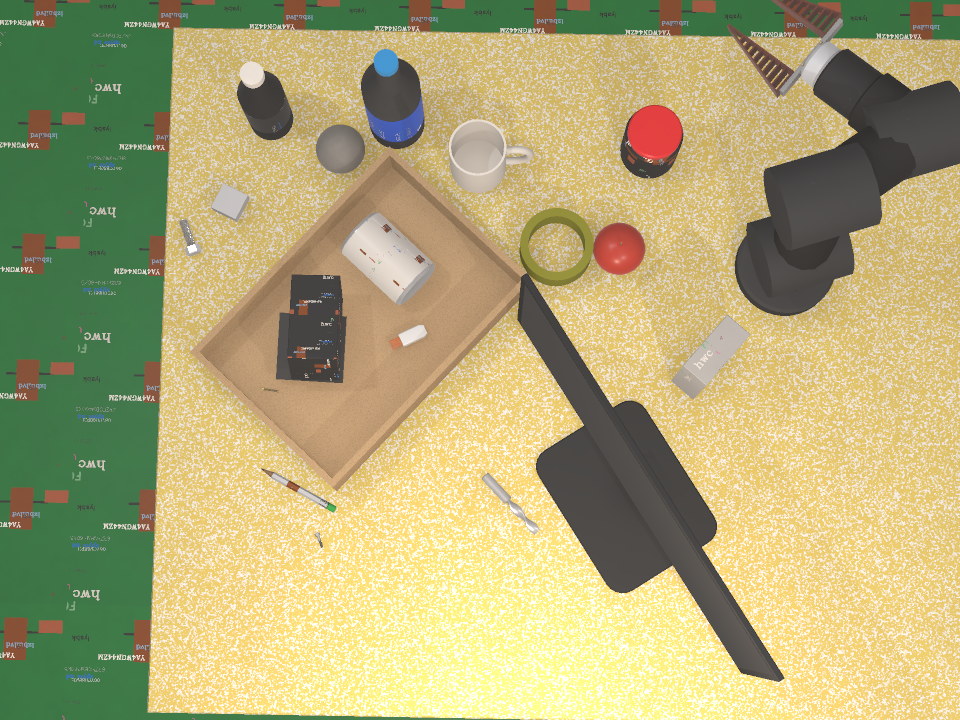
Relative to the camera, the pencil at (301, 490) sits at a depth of 8.7 feet.
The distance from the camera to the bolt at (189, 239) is 8.8 feet.
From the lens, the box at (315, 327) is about 8.4 feet away.
